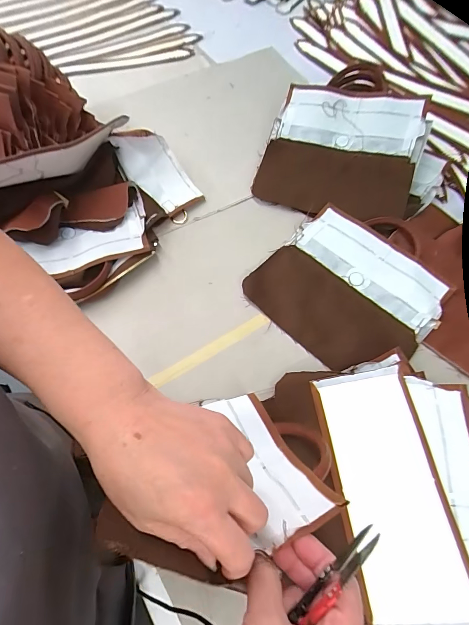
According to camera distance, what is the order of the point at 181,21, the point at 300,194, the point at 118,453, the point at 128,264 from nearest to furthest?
the point at 118,453 < the point at 128,264 < the point at 300,194 < the point at 181,21

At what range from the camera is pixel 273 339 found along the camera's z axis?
0.475 meters

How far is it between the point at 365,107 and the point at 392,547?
0.636 metres

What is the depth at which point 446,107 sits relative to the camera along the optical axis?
0.586 metres

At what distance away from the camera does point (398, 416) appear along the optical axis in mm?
391

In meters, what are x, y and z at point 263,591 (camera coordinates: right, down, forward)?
(0.017, 0.170, 0.200)

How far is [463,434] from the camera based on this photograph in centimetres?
36.6

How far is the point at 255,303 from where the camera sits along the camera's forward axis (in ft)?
1.618

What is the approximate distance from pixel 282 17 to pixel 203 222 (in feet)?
2.135

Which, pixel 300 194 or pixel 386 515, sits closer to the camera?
pixel 386 515

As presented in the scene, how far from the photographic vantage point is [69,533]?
203 mm

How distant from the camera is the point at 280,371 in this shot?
0.451 meters

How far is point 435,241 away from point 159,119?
0.590 m

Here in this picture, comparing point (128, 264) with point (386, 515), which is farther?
point (128, 264)

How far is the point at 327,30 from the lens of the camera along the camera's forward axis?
2.420ft

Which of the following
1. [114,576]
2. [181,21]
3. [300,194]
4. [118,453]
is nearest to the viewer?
[118,453]

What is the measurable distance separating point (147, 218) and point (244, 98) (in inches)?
14.89

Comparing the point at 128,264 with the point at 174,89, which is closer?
the point at 128,264

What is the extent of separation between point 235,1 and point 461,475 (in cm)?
109.5

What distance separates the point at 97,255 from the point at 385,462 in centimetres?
47.7

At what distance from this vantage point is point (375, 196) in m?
0.545

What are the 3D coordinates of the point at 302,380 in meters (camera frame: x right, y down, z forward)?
(0.090, 0.089, 0.434)

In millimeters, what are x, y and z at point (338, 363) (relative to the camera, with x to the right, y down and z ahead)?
(146, 71, 461)
